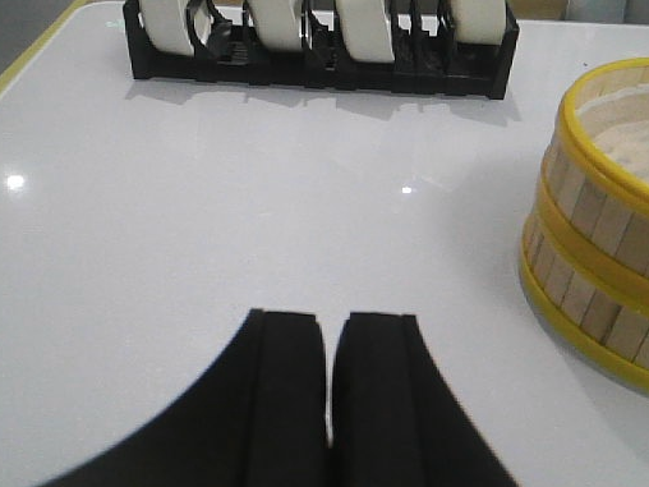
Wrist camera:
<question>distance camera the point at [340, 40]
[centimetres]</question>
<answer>66.8 cm</answer>
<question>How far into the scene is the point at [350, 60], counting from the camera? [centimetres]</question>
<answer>66.0 cm</answer>
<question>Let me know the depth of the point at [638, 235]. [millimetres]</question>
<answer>343 mm</answer>
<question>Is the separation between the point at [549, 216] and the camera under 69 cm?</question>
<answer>yep</answer>
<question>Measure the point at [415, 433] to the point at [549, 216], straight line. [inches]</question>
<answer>14.0 in</answer>
